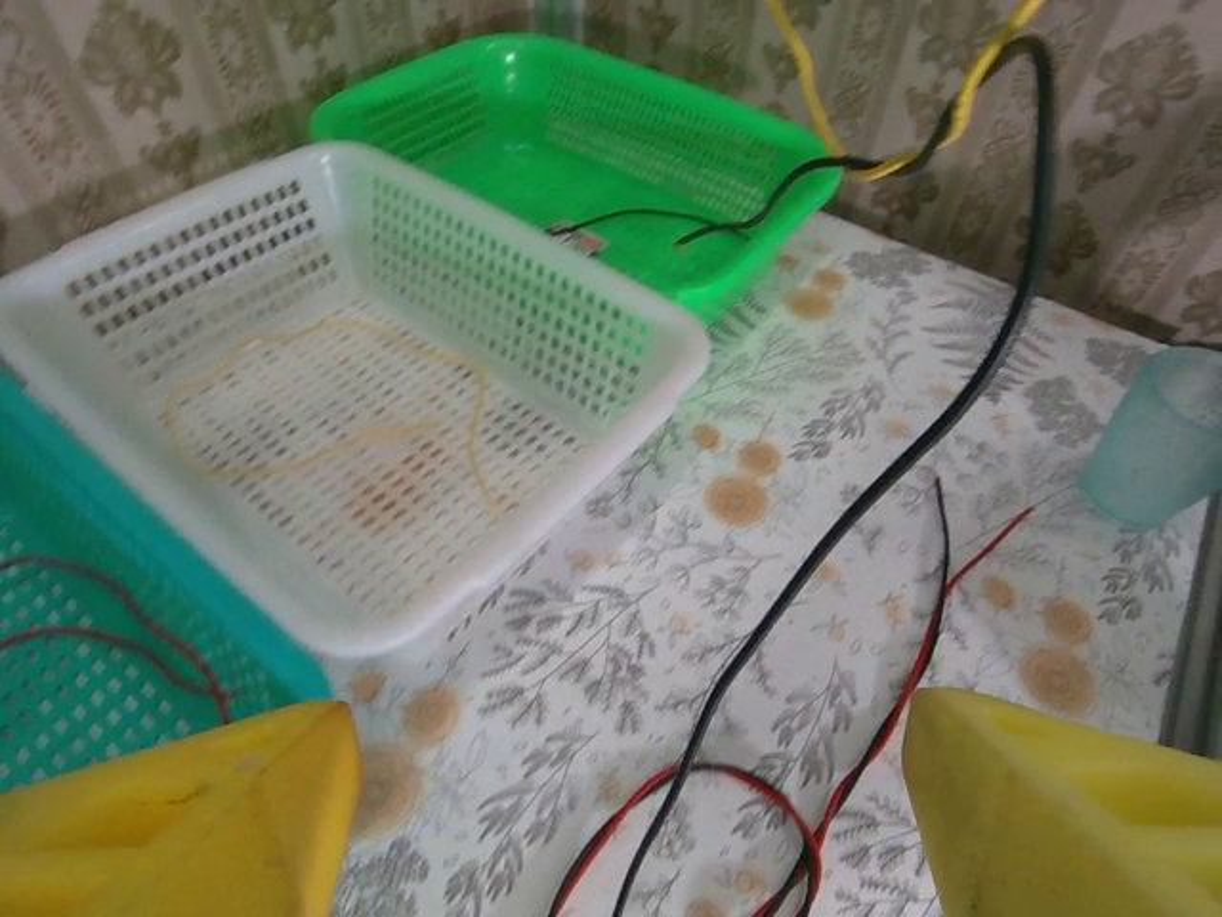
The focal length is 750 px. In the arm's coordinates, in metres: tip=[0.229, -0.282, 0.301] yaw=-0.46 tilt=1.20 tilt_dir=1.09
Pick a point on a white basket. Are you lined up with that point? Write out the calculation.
White basket: at (358, 545)
Where the gripper would land if it went straight down: below the picture
Gap right in the picture ≈ -0.145 m
Gap up in the picture ≈ 0.221 m
Picture right, in the arm's axes = (cos(yaw), sin(yaw)) = (cos(-0.46), sin(-0.46)) = (0.896, -0.444)
Picture up, in the arm's axes = (-sin(yaw), cos(yaw)) = (0.444, 0.896)
Move = gap right * picture right + gap up * picture up = -0.145 * (0.896, -0.444) + 0.221 * (0.444, 0.896) = (-0.032, 0.262) m
Goal = tip + move = (0.229, -0.282) + (-0.032, 0.262) = (0.197, -0.020) m
Length of the move = sqrt((-0.032)^2 + 0.262^2) = 0.264 m
Lined up (within 0.02 m)? 0.264 >= 0.02, so no
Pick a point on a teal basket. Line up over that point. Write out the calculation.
Teal basket: at (83, 698)
Where the gripper would land if it went straight down: below the picture
Gap right in the picture ≈ -0.263 m
Gap up in the picture ≈ 0.128 m
Picture right, in the arm's axes = (cos(yaw), sin(yaw)) = (cos(-0.46), sin(-0.46)) = (0.896, -0.444)
Picture up, in the arm's axes = (-sin(yaw), cos(yaw)) = (0.444, 0.896)
Move = gap right * picture right + gap up * picture up = -0.263 * (0.896, -0.444) + 0.128 * (0.444, 0.896) = (-0.179, 0.231) m
Goal = tip + move = (0.229, -0.282) + (-0.179, 0.231) = (0.050, -0.051) m
Length of the move = sqrt((-0.179)^2 + 0.231^2) = 0.292 m
Lined up to begin with (within 0.02 m)? 0.292 >= 0.02, so no
